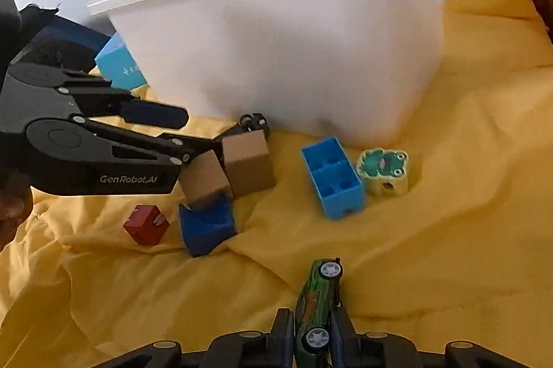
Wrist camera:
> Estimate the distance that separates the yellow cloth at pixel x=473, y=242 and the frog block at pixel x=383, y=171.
~67 millimetres.
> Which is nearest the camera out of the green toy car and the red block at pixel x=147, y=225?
The green toy car.
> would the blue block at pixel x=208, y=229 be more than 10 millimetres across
Yes.
